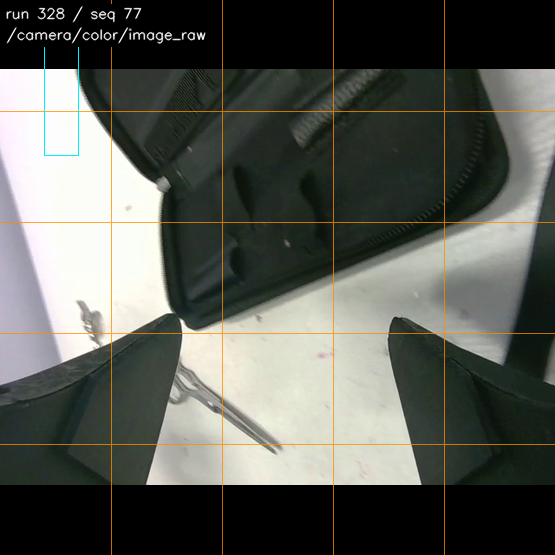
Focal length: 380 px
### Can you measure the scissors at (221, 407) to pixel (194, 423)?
about 2.2 inches

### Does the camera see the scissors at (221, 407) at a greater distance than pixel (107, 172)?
no

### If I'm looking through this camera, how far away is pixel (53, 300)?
about 23.4 inches

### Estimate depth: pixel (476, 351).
about 6.0 inches

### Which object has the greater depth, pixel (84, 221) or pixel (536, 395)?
pixel (84, 221)

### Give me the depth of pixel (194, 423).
about 13.5 inches

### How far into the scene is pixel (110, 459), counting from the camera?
about 3.6 inches

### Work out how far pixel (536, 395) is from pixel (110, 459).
about 3.8 inches

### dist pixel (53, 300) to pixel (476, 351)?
about 24.3 inches

